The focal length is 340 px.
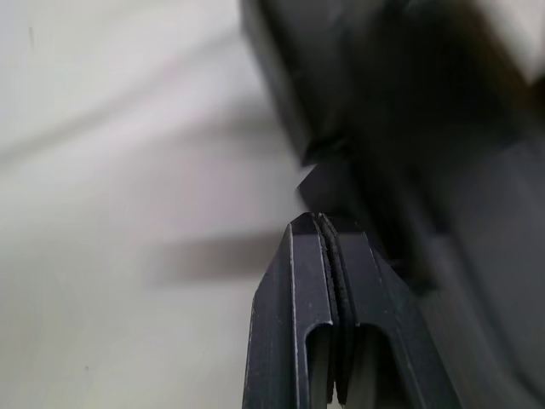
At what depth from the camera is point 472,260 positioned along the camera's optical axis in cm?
7.5

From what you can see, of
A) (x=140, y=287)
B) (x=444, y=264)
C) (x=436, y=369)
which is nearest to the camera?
(x=436, y=369)

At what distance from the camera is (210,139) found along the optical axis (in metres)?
0.123

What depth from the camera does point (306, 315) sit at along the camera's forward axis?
0.196 feet

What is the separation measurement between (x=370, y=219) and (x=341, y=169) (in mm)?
15

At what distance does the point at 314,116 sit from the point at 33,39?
0.379 feet

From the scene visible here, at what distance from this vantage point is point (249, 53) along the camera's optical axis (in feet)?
0.435

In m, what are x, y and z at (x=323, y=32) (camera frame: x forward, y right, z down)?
(0.092, 0.015, -0.047)

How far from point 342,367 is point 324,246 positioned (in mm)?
24

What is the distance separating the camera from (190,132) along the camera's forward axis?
123 mm

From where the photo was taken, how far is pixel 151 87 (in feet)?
0.415

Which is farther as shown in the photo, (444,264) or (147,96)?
(147,96)

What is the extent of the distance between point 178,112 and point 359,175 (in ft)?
0.240

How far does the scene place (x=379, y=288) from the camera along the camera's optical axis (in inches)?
2.55

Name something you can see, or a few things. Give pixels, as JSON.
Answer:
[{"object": "case", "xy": [425, 128]}]

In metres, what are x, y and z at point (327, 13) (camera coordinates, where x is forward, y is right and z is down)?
(0.094, 0.017, -0.054)

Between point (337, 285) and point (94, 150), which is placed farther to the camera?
point (94, 150)

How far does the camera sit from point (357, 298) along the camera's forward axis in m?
0.062
